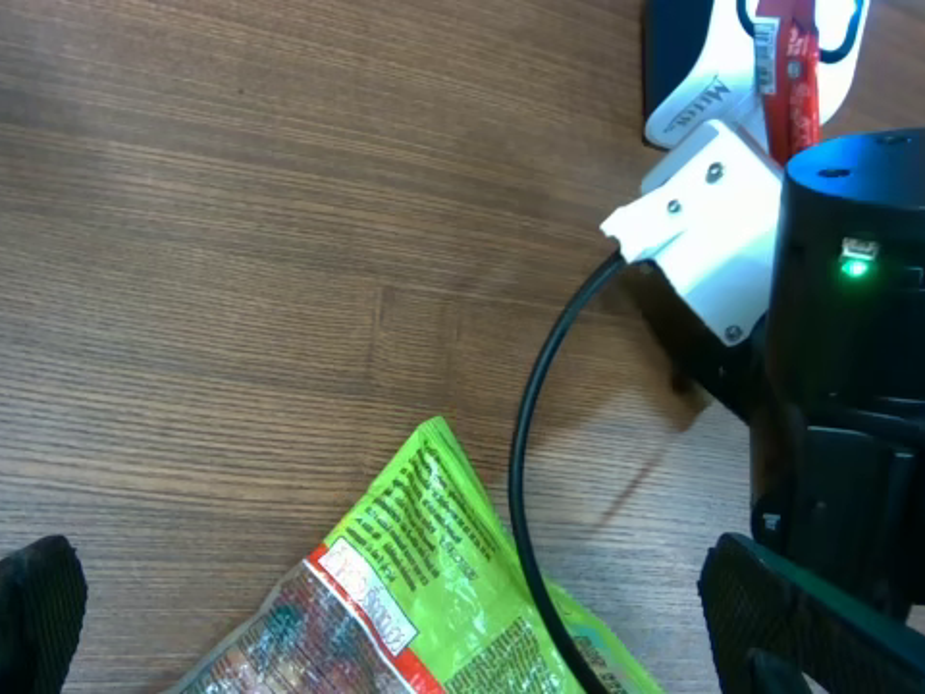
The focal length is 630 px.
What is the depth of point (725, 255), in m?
0.24
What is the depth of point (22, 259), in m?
0.23
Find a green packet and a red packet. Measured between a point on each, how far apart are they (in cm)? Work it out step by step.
Green packet: pixel (401, 613), depth ≈ 22.3 cm
Red packet: pixel (787, 35), depth ≈ 28.7 cm
Gap across the image ≈ 30.0 cm
Depth gap = 28.7 - 22.3 = 6.4 cm
Total distance = √(gap across the image² + depth gap²) = √(30.0² + 6.4²) = 30.7 cm
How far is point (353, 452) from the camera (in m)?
0.25
